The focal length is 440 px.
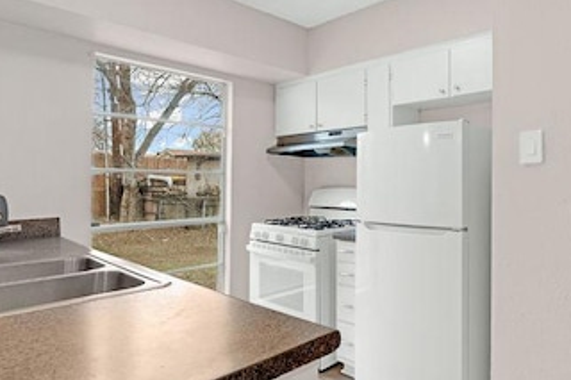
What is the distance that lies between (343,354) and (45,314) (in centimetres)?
201

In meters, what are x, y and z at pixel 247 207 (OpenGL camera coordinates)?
(-0.24, -0.13, -3.63)

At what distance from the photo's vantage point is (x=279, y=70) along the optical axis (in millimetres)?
3363

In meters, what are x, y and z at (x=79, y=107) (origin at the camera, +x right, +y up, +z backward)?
(-1.16, 0.50, -3.02)

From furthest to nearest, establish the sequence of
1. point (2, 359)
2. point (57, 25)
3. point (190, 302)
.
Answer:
point (57, 25)
point (190, 302)
point (2, 359)

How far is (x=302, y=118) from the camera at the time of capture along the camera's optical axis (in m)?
3.51

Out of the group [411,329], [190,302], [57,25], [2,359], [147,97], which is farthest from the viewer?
[147,97]

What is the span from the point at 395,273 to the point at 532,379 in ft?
2.57

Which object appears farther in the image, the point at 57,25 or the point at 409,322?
the point at 57,25

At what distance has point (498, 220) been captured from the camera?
5.35ft

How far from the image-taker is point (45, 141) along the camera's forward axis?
2.90 meters

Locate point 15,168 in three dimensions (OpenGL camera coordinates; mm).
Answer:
(-1376, 124, -2821)

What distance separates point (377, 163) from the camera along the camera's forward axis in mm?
2219

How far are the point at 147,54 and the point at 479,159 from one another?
7.59 feet

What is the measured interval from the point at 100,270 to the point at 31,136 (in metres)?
1.47

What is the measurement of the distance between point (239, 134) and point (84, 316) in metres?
2.66

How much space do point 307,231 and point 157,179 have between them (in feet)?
3.91

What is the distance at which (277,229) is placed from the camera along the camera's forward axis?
306cm

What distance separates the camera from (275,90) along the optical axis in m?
3.82

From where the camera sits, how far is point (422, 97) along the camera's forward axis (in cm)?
258

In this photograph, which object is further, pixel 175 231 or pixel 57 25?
pixel 175 231

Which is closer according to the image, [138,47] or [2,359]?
[2,359]

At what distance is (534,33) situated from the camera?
150 cm
